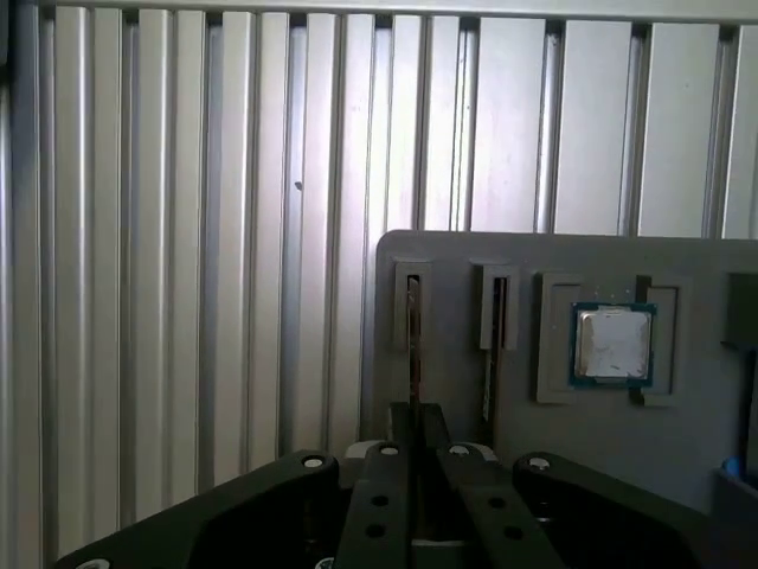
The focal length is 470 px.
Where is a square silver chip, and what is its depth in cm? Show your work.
Pixel: (614, 334)
Endpoints: (610, 381), (615, 306)
Size in the image = √((615 − 610)² + (381 − 306)²) = 75 px
True size ≈ 3.2 cm
Depth = focal length × true size / size in the image = 470 × 3.2 / 75 = 20.1 cm
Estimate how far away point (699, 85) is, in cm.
20.9
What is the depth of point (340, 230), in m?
0.22
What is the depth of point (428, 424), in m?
0.14
